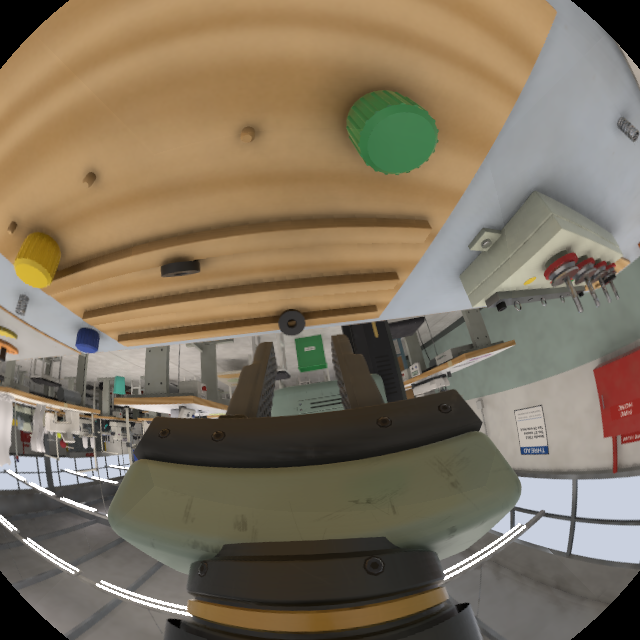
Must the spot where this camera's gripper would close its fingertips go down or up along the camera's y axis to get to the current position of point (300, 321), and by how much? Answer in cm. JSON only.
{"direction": "up", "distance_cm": 2.0}

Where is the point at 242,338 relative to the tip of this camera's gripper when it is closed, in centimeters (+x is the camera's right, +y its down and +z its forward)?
(-78.3, 16.8, 225.8)

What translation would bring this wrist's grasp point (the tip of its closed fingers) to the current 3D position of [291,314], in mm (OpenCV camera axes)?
(-13, -26, 40)

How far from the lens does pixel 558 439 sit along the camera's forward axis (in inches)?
54.99

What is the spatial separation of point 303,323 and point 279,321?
0.02 meters

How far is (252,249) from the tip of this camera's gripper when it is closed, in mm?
76

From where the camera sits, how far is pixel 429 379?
74.18 inches

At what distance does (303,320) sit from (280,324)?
0.78 inches

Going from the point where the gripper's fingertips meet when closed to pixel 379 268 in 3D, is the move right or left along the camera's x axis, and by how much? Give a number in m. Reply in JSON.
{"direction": "right", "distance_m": 0.054}

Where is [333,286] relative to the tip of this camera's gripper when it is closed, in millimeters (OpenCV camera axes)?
(20, -44, 4)

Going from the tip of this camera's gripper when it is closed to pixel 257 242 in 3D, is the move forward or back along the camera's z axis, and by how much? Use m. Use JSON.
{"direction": "back", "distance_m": 0.049}

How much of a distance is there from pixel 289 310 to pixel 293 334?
2.2cm

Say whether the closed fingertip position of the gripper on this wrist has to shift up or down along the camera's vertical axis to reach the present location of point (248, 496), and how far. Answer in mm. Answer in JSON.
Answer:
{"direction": "down", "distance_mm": 20}

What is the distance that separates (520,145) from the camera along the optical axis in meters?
0.08

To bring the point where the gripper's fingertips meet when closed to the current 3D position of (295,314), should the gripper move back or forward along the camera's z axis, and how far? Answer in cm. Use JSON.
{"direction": "forward", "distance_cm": 4.1}

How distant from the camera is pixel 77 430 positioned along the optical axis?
4.826 feet

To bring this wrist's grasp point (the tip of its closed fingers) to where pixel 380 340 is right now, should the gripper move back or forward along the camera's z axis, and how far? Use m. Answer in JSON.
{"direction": "forward", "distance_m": 0.408}

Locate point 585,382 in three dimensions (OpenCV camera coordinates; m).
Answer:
(2.344, 0.552, 1.186)

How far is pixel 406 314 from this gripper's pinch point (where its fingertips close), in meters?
0.18

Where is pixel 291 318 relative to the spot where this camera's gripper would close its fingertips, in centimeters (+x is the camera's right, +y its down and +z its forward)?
(-1.3, -2.2, 4.2)
